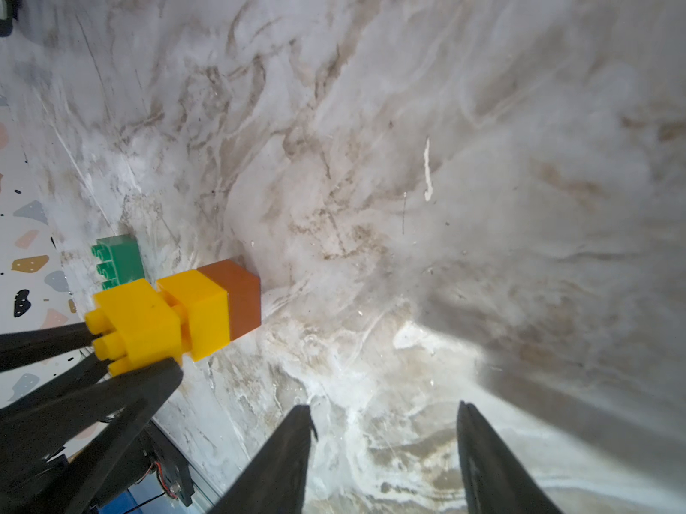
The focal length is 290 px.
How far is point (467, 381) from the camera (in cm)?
10.8
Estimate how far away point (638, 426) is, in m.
0.08
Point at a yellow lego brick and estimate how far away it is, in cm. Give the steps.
Location: (195, 297)
Edges: (184, 272), (217, 349)
Apparent size = sqrt((217 - 184)**2 + (349 - 272)**2) = 84 px
Actual size ~ 4.2 cm
Depth = focal length * actual size / apparent size = 290 * 4.2 / 84 = 14.5 cm
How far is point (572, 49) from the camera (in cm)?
7.0
